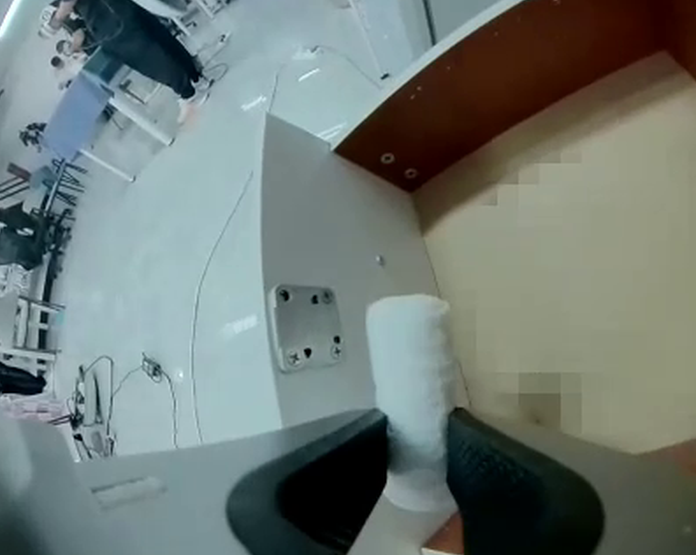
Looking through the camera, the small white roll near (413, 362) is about 0.09 m away.
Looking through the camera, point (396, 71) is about 0.69 m away.
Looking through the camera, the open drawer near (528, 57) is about 0.12 m away.
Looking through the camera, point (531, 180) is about 0.17 m away.
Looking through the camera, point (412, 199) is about 0.26 m away.
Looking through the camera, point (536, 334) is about 0.15 m away.
